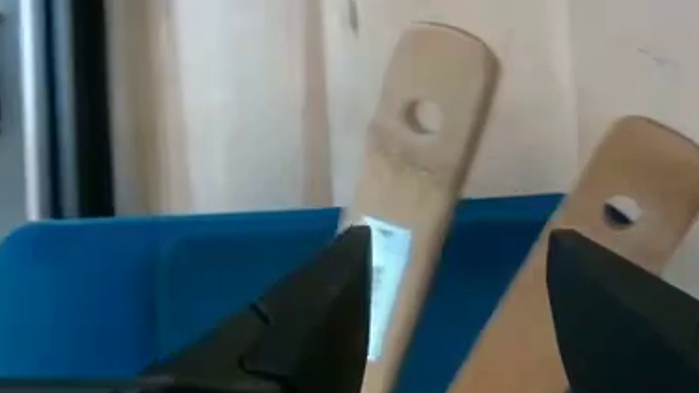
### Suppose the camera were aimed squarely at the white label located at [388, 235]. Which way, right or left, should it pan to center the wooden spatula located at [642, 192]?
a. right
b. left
a

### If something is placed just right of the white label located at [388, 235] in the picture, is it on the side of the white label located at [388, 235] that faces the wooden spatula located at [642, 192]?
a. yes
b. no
a

